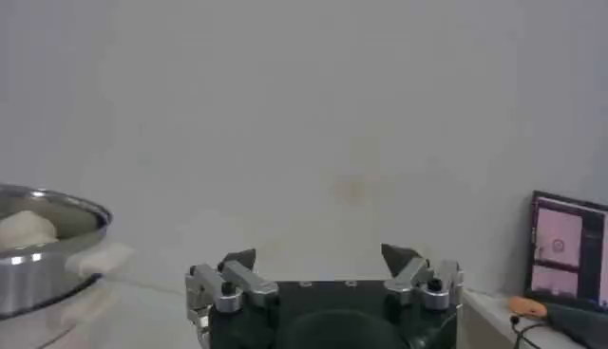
Prompt: What's the camera depth reading for the surface at (89, 45)?
1) 0.662 m
2) 0.370 m
Response: 1

Prompt: What's the camera depth reading for the shiny round stainless-steel steamer seen at (43, 247)?
1) 0.317 m
2) 1.034 m
3) 0.470 m
4) 0.697 m
Response: 1

Prompt: What's the camera depth reading for the surface at (438, 124)?
1) 1.003 m
2) 0.661 m
3) 0.436 m
Response: 2

